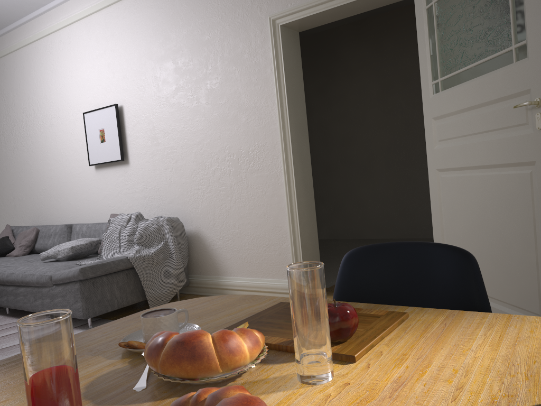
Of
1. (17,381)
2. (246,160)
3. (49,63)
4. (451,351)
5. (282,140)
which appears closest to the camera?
(451,351)

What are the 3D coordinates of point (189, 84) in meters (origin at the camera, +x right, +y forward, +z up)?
(-0.89, 4.21, 1.07)

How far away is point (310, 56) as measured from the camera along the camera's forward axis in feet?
24.0

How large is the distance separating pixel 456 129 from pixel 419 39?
692mm

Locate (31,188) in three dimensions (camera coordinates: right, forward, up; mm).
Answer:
(-3261, 5921, 184)

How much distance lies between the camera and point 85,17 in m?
4.95

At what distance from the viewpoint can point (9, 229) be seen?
551 cm

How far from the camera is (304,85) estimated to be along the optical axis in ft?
24.4

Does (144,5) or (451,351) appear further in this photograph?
(144,5)

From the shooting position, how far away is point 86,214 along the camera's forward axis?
530cm

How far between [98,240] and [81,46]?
7.15ft

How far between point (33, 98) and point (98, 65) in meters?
1.36

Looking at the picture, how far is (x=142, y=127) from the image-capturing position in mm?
4622

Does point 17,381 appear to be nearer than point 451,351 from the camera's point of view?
No

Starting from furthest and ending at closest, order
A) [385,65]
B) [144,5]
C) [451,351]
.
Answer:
[385,65]
[144,5]
[451,351]

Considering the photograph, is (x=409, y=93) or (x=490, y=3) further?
(x=409, y=93)

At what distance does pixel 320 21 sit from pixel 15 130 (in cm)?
448

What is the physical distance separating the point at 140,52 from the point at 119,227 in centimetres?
171

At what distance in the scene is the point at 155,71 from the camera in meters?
4.44

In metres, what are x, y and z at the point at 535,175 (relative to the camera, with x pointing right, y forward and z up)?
(1.10, 2.09, 0.13)

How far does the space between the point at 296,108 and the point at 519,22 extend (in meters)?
1.91

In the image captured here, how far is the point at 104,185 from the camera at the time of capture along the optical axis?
199 inches

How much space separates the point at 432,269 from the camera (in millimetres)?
1129
